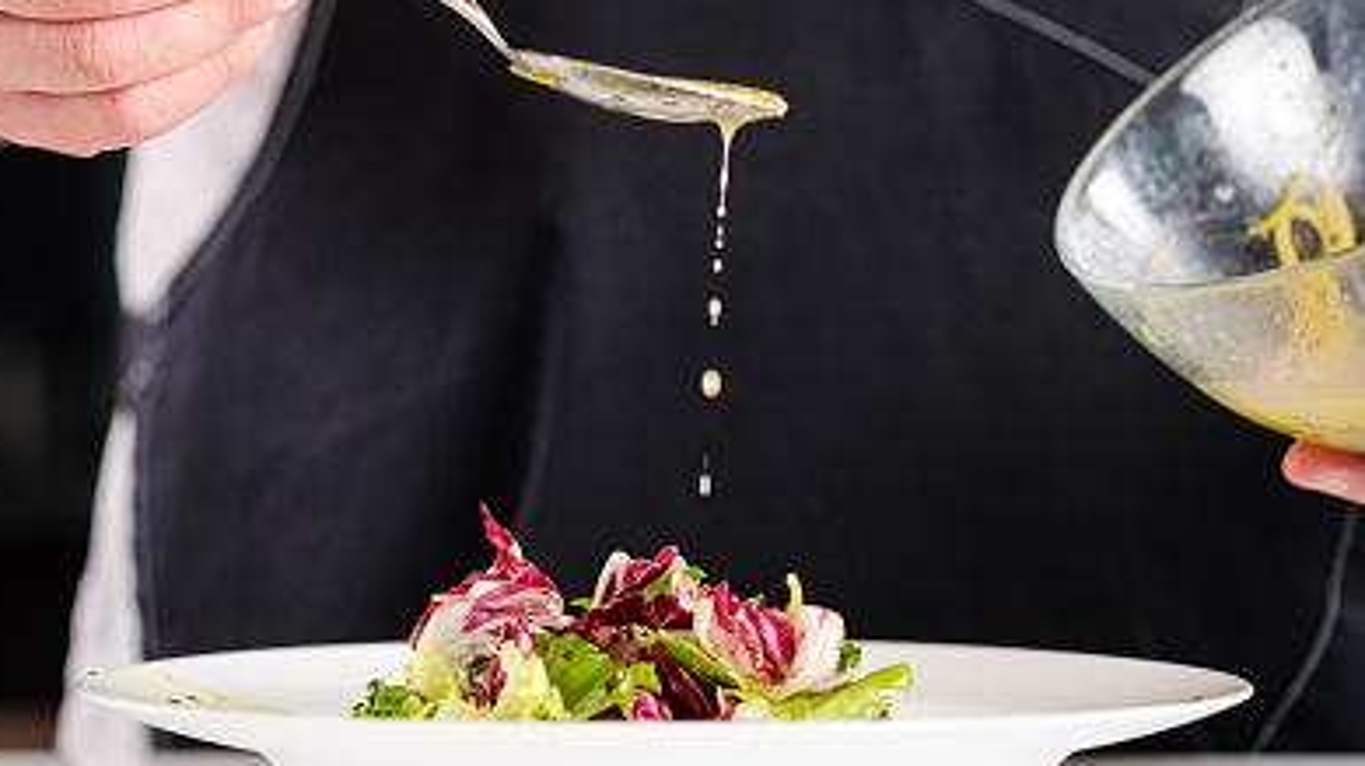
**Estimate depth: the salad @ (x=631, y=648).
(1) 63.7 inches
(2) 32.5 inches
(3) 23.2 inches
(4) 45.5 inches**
2

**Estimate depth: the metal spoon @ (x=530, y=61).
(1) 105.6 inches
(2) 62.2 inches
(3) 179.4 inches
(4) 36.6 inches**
4

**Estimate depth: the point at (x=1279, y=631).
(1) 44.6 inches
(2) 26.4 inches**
1

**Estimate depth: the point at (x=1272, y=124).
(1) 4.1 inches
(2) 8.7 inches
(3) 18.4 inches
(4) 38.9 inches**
4

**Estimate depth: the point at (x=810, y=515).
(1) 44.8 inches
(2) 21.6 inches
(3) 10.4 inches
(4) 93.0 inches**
1

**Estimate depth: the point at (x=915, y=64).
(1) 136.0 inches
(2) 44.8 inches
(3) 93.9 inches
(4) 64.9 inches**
2

